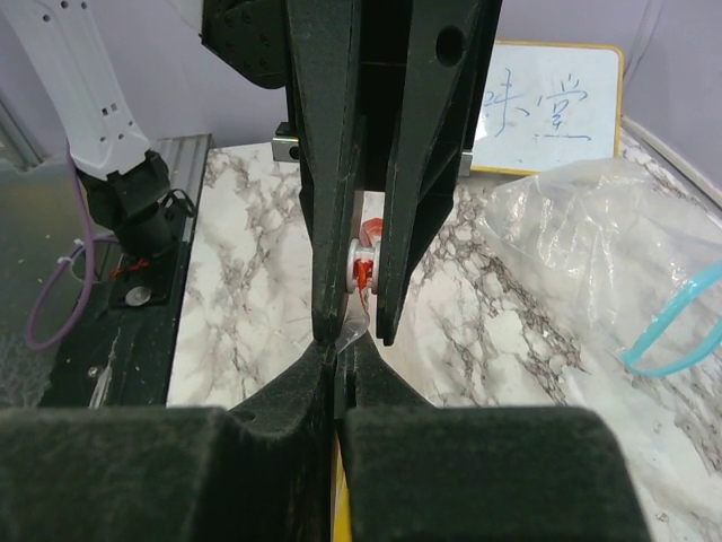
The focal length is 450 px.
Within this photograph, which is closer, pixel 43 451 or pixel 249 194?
pixel 43 451

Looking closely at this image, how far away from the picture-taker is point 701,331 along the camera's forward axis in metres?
0.468

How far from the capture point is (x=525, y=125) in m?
0.641

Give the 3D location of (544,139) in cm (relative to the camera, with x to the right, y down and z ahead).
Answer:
(26.0, -19.2, 63.4)

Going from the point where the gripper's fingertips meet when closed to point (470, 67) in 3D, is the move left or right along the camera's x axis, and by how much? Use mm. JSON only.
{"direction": "right", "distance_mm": 41}

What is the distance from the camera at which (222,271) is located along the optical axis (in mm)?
560

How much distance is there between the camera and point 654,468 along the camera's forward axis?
14.81 inches

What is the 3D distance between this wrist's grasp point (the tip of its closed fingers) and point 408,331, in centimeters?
34.4

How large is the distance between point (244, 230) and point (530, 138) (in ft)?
1.405

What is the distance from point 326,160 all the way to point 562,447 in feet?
0.327

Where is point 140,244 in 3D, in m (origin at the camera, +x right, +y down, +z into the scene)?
(-0.277, -0.036, 0.549)

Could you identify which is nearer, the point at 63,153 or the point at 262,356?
the point at 262,356

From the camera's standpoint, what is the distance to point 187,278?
55.5 centimetres

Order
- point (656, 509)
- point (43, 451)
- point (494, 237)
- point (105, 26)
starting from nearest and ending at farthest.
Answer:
point (43, 451) < point (656, 509) < point (494, 237) < point (105, 26)

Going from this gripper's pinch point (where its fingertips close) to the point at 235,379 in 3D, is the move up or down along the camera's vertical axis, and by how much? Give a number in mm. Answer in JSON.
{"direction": "down", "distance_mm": 91}

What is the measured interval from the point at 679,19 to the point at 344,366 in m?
0.850

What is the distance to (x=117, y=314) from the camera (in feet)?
1.690

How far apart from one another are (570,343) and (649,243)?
0.410ft

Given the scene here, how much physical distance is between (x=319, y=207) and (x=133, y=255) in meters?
0.525

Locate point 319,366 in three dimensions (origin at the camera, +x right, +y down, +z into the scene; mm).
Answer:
(-10, 21, 100)

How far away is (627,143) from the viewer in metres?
0.722

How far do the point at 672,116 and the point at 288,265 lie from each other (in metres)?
0.653

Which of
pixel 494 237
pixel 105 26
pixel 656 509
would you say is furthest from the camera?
pixel 105 26

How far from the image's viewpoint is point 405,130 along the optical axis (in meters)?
0.118

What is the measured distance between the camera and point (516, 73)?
0.657 metres

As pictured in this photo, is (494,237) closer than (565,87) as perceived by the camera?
Yes

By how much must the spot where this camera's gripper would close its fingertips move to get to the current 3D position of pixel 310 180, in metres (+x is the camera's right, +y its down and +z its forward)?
(-0.013, -0.053, 0.018)
